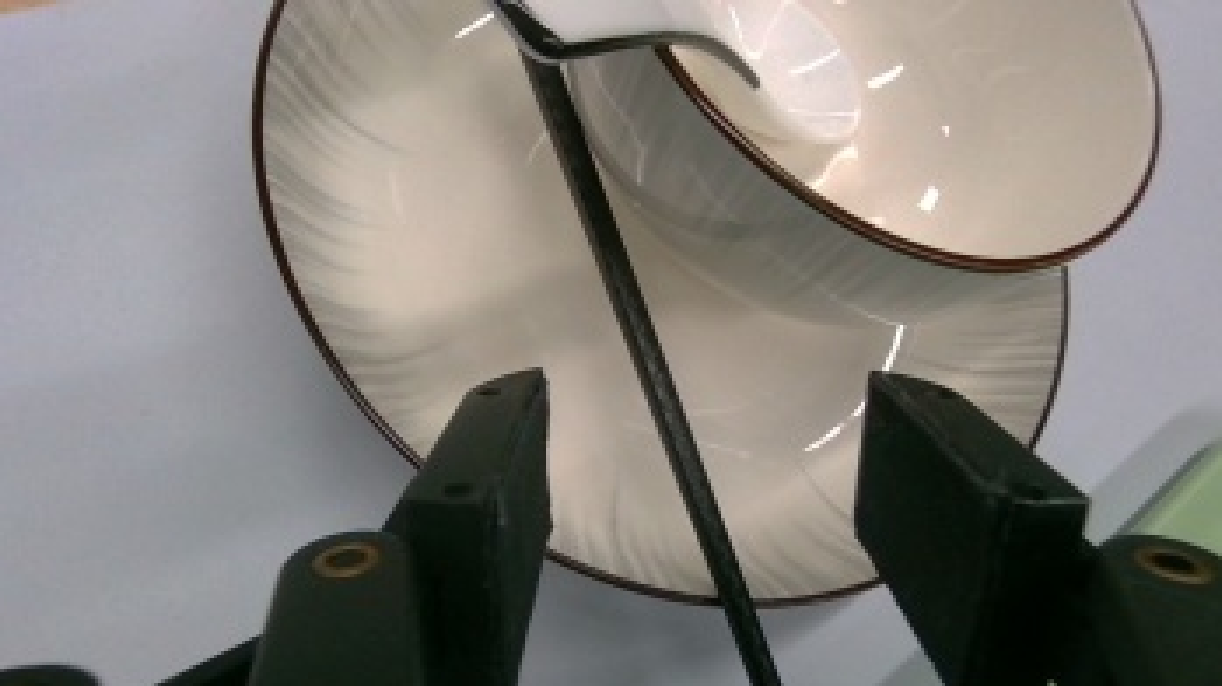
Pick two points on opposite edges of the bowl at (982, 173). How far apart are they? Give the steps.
Physical span ≈ 10.8 cm
Edge pixels: (589, 136), (1157, 136)
Span in the image = 1157 − 589 = 568 px
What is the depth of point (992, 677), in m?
0.079
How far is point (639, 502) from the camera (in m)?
0.157
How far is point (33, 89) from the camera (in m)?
0.152
